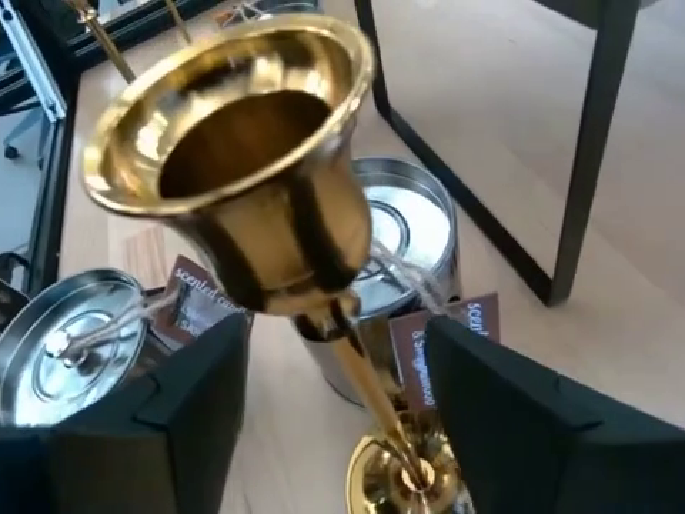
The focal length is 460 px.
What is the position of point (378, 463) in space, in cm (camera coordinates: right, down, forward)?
(1.5, 8.7, 19.8)

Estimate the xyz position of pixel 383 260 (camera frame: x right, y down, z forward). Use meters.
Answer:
(0.014, 0.001, 0.162)

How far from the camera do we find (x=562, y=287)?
21.8cm

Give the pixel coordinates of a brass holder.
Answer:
(237, 170)

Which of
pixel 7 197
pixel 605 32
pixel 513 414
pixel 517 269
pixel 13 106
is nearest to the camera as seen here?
pixel 513 414

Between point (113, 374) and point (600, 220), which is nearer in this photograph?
point (113, 374)

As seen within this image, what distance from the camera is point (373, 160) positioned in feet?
0.620

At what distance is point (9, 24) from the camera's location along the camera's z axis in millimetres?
494

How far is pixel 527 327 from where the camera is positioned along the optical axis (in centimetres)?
22.6

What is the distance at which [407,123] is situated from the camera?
1.104 ft

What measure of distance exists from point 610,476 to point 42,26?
0.687 metres

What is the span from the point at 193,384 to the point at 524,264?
8.32 inches

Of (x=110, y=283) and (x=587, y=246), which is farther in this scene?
(x=587, y=246)

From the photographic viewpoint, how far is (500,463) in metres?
0.078

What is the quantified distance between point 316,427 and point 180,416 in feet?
0.563

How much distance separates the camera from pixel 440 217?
168mm

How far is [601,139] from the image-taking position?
0.153 meters

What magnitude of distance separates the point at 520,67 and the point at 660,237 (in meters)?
0.166
